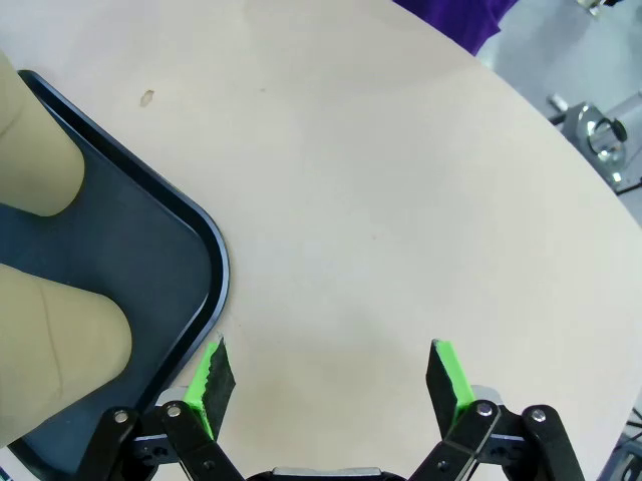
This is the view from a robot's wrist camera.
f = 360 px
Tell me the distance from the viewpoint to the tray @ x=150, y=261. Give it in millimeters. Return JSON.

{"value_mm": 233}

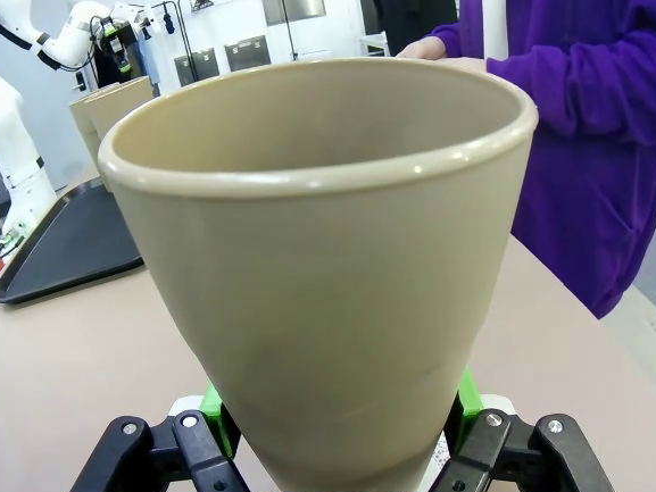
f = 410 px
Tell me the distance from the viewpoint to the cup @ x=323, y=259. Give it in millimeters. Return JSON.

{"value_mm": 57}

